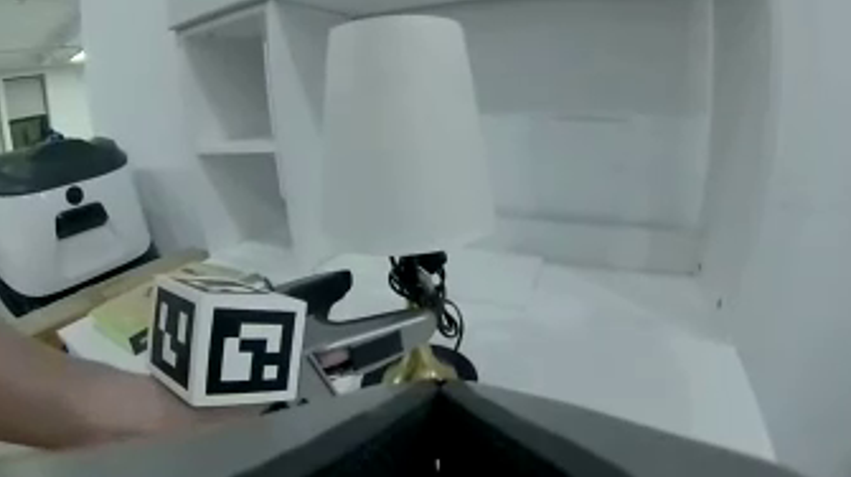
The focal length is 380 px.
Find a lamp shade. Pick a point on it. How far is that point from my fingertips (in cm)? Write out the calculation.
Where the fingertips would meet: at (412, 371), depth ≈ 10.7 cm
Lamp shade: at (397, 133), depth ≈ 27.5 cm
Forward = object depth − fingertip depth = 27.5 − 10.7 = 16.8 cm
Right of the fingertips ≈ -2.1 cm
Down from the fingertips ≈ -9.4 cm
Total distance = √(forward² + right² + down²) = √(16.8² + (-2.1)² + (-9.4)²) = 19.4 cm
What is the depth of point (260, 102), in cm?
90.1
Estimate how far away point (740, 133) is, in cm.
45.3
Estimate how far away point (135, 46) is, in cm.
116.4
